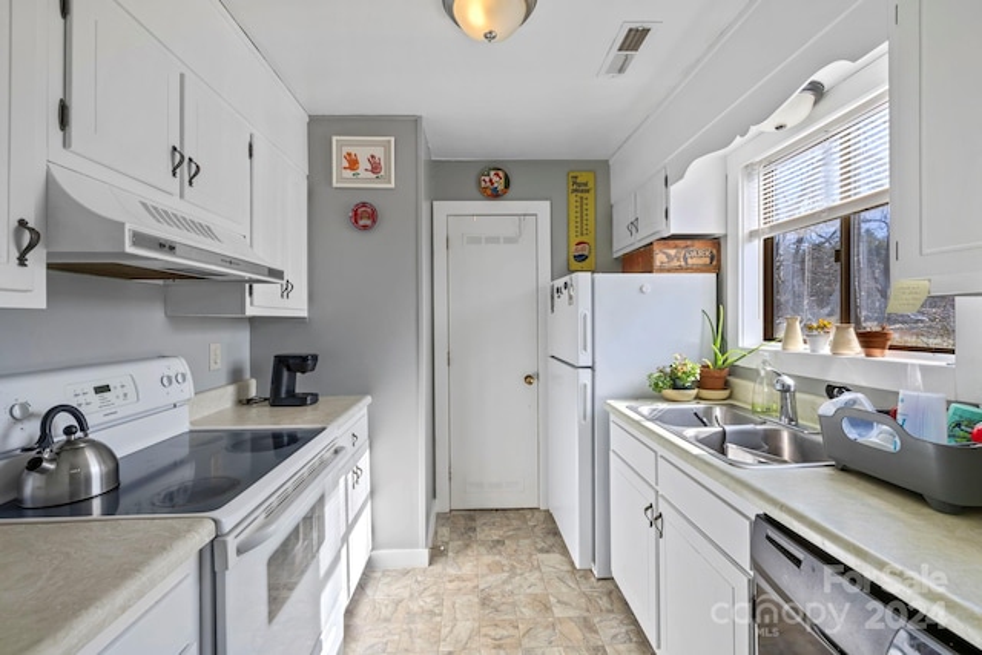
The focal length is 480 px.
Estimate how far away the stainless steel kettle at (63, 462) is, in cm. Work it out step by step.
Edge pixels: (66, 404), (66, 504)
Real size ~ 23.3 cm
Apparent size = 504 - 404 = 100 px
Distance from the camera = focal length * real size / apparent size = 480 * 23.3 / 100 = 111.8 cm
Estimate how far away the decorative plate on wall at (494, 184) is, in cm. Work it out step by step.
Edge pixels: (477, 183), (510, 183)
Real size ~ 23.2 cm
Apparent size = 510 - 477 = 33 px
Distance from the camera = focal length * real size / apparent size = 480 * 23.2 / 33 = 337.5 cm
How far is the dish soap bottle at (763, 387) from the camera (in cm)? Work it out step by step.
Edge pixels: (765, 358), (764, 415)
Real size ~ 24.0 cm
Apparent size = sqrt((765 - 764)**2 + (415 - 358)**2) = 57 px
Distance from the camera = focal length * real size / apparent size = 480 * 24.0 / 57 = 202.1 cm
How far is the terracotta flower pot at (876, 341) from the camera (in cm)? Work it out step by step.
Edge pixels: (856, 336), (892, 336)
Real size ~ 11.9 cm
Apparent size = 892 - 856 = 36 px
Distance from the camera = focal length * real size / apparent size = 480 * 11.9 / 36 = 158.7 cm
